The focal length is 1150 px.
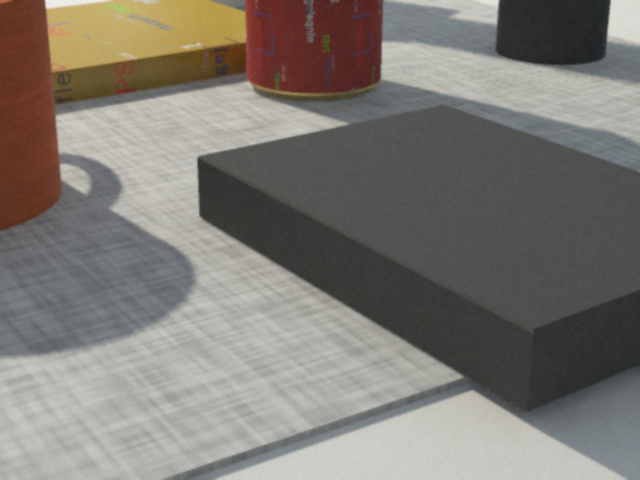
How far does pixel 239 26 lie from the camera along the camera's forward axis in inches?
24.48

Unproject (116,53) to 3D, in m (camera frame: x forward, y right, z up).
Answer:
(0.564, -0.100, 0.091)

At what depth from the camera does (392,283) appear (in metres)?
0.319

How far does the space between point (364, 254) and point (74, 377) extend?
0.087 meters

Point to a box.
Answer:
[452, 241]

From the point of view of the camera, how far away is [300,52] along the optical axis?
1.739ft

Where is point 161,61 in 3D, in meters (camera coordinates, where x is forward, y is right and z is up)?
(0.561, -0.077, 0.087)

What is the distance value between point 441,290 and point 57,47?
1.105 ft

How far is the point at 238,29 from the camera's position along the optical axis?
0.615 m

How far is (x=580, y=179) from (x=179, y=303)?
136 millimetres

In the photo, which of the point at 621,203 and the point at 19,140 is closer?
the point at 621,203

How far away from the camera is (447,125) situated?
0.429 m

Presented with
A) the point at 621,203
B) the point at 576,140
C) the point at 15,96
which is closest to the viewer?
the point at 621,203

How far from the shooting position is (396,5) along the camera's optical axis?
0.755 meters

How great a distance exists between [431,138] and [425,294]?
119 mm

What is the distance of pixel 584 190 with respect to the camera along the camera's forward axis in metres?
0.365

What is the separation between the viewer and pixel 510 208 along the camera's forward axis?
0.350 meters

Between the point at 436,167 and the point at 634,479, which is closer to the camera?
the point at 634,479
